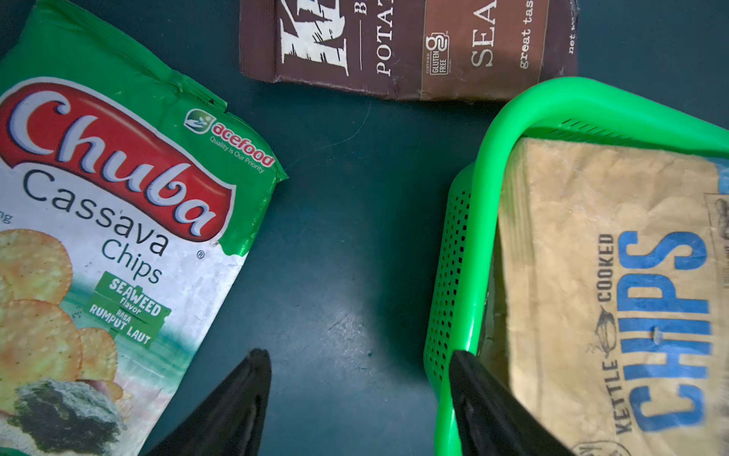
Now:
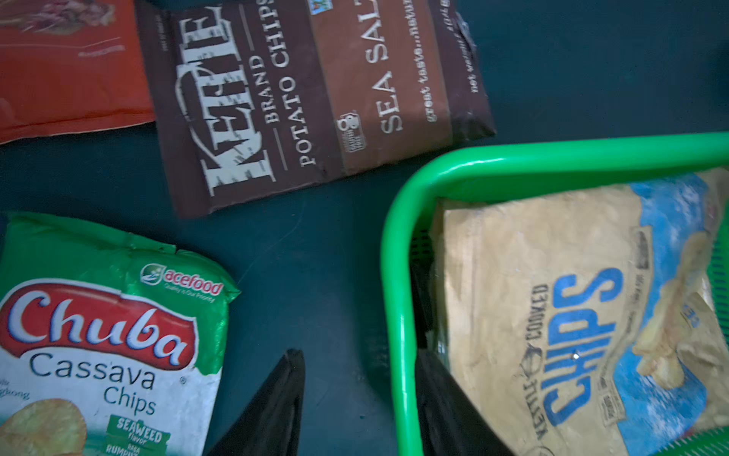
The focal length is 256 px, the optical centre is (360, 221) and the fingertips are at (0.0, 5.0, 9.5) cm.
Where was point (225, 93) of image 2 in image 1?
out of view
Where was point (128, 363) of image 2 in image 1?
[141, 218]
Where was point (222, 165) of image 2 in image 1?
[299, 35]
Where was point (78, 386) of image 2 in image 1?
[75, 227]
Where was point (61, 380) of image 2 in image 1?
[56, 212]
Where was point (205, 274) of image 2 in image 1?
[257, 143]
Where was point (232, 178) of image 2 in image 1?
[306, 53]
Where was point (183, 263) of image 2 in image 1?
[233, 123]
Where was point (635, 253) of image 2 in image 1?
[718, 221]
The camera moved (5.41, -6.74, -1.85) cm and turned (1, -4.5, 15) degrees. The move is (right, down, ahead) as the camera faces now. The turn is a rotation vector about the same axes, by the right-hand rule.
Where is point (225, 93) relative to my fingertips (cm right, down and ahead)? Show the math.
Match in image 1: out of view, so can't triangulate
Estimated depth ≈ 21.3 cm
Right of the camera ≈ -11.3 cm
Down from the camera ≈ -10.0 cm
From the fingertips = (right, down, depth) − fingertips = (-11.3, -10.0, 21.3) − (0.0, 5.0, 9.5) = (-11.3, -15.0, 11.8) cm
Is that point where the fingertips would close? no
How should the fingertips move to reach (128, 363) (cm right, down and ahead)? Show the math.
Match in image 1: (141, 218)
Lens distortion: small, but non-square pixels can throw off triangulation
Estimated depth ≈ 20.0 cm
Right of the camera ≈ -18.2 cm
Down from the camera ≈ 10.4 cm
From the fingertips = (right, down, depth) − fingertips = (-18.2, 10.4, 20.0) − (0.0, 5.0, 9.5) = (-18.2, 5.4, 10.5) cm
Is that point where the fingertips would close? no
